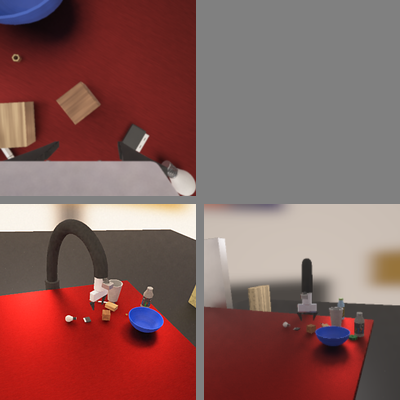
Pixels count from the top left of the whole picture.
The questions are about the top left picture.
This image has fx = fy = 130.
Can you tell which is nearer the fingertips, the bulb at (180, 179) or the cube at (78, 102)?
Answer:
The cube.
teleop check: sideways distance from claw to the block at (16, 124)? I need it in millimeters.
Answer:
102 millimetres to the left.
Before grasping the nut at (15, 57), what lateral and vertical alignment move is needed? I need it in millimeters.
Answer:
117 millimetres to the left, then 113 millimetres up.
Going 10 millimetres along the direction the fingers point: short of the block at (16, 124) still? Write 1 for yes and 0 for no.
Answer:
1
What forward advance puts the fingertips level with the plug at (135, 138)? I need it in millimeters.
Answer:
47 millimetres.
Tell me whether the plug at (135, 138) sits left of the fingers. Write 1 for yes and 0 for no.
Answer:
0
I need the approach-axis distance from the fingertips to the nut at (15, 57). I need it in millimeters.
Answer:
50 millimetres.
